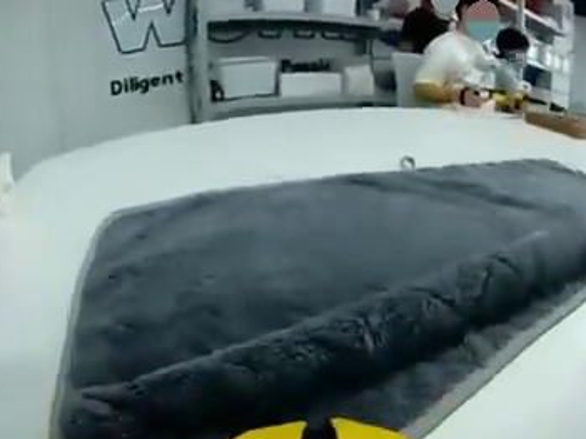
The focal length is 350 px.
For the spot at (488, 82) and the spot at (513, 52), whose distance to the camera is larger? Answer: spot at (513, 52)
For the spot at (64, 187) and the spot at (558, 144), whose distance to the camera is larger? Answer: spot at (558, 144)
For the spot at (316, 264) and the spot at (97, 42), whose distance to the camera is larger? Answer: spot at (97, 42)
